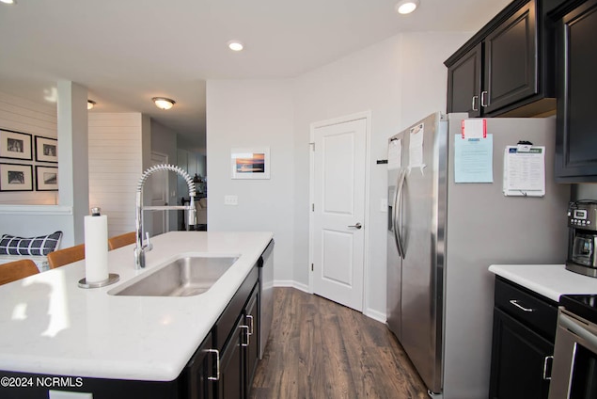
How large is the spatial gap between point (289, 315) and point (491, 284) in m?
1.82

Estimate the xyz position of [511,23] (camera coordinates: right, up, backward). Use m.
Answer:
(1.32, 1.09, -1.68)

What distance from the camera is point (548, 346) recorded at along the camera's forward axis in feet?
3.71

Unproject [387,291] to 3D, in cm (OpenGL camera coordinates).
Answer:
(81, -83, -246)

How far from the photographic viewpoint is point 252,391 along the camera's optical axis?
1.72 meters

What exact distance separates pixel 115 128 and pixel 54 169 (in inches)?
48.0

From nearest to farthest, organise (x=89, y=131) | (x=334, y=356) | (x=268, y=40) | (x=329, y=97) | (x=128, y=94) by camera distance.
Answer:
(x=334, y=356)
(x=268, y=40)
(x=329, y=97)
(x=128, y=94)
(x=89, y=131)

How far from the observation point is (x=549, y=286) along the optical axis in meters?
1.16

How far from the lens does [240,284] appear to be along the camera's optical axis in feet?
3.98

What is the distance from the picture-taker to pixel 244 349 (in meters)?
1.37

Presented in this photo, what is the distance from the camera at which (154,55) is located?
2978 mm

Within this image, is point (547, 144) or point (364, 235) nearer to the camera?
point (547, 144)

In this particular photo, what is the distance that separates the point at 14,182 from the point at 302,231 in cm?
428

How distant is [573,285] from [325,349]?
1621mm

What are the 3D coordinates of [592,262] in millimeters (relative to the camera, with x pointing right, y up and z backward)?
(1385, -294, -1274)

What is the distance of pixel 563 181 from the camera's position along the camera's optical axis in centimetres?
141

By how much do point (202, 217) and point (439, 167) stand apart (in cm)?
803

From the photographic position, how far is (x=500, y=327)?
1428 millimetres

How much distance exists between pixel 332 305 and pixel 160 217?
4767 millimetres

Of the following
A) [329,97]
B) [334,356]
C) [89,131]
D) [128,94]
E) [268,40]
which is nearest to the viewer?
[334,356]

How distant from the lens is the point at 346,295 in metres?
2.99

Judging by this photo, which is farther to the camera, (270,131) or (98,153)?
(98,153)

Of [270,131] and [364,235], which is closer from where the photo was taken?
[364,235]
